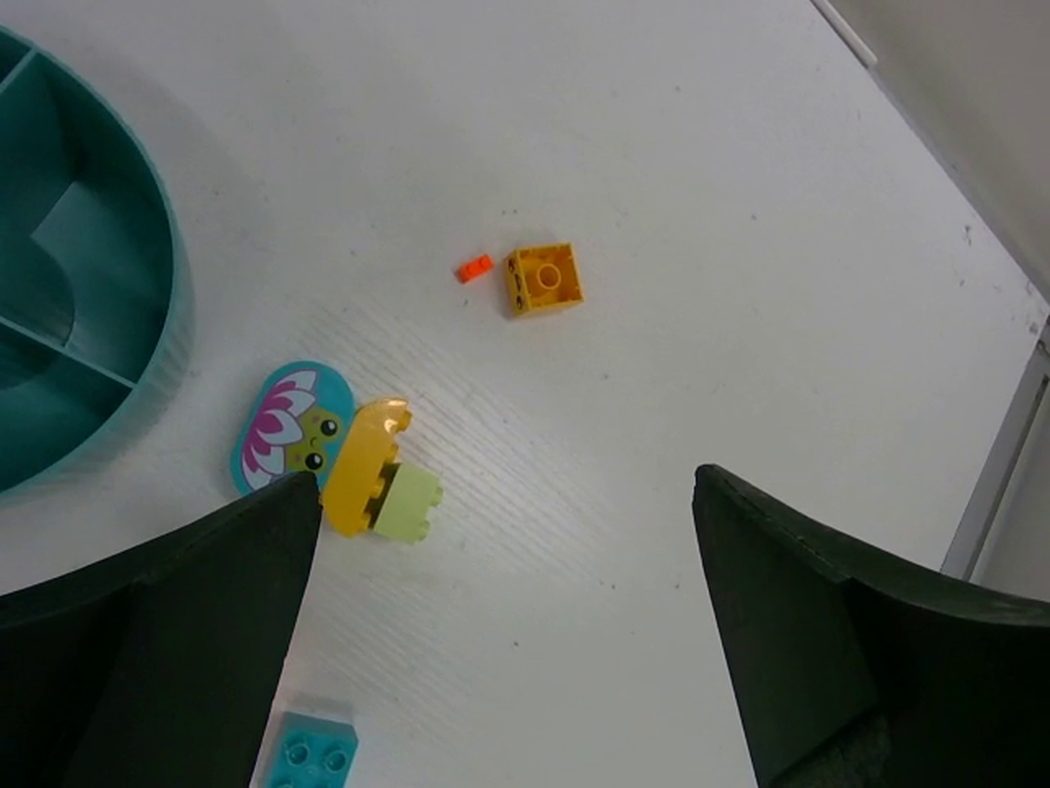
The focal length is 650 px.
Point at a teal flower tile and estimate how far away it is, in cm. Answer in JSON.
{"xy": [286, 424], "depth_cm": 26.3}
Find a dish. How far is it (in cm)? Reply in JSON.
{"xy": [102, 271], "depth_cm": 25.1}
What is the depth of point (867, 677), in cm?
7.3
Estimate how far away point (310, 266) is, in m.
0.30
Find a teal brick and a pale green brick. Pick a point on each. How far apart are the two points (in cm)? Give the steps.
Teal brick: pixel (315, 747), depth ≈ 26.6 cm
Pale green brick: pixel (406, 501), depth ≈ 27.9 cm
Difference in the image plane ≈ 10.6 cm
Depth difference = 27.9 − 26.6 = 1.3 cm
Total distance = √(difference in the image plane² + depth difference²) = √(10.6² + 1.3²) = 10.7 cm
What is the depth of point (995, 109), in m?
0.47
